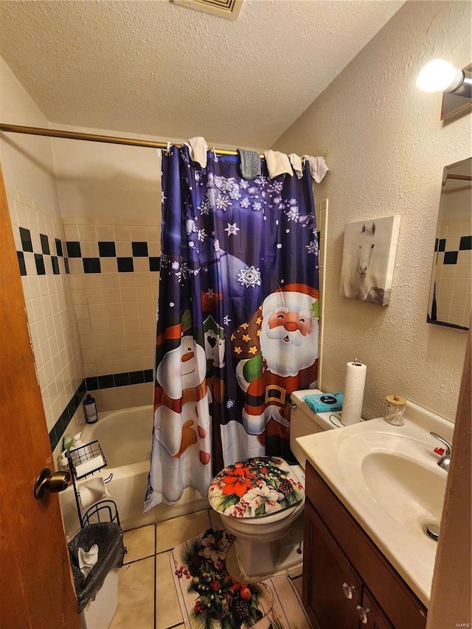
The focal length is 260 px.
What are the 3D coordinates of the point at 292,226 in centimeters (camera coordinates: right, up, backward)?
(31, 49, -145)

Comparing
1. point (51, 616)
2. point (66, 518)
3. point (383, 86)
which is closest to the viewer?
point (51, 616)

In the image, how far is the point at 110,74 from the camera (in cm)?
127

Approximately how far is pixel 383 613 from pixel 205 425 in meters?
0.95

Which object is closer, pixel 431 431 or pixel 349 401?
pixel 431 431

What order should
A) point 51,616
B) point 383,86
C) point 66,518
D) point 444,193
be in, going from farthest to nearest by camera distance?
point 66,518
point 383,86
point 444,193
point 51,616

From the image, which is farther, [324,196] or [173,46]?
[324,196]

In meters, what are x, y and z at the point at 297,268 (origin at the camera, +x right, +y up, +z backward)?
(0.35, 0.26, -1.49)

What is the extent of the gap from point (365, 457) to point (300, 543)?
35.9 inches

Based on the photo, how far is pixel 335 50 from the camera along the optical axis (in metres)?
1.15

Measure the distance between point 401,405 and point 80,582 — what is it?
1.39 meters

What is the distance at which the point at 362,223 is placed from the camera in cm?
120

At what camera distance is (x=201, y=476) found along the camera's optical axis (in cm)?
151

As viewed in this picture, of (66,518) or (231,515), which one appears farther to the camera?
(66,518)

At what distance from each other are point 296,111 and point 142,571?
265 centimetres

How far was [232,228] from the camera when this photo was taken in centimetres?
136

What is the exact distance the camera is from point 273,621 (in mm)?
1102

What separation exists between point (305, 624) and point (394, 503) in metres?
0.76

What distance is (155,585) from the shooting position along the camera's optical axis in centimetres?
126

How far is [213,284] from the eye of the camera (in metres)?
1.38

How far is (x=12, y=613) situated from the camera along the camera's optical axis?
20.3 inches

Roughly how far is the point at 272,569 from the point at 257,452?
1.70ft

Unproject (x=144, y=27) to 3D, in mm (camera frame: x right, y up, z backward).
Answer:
(-357, 1126, -1032)
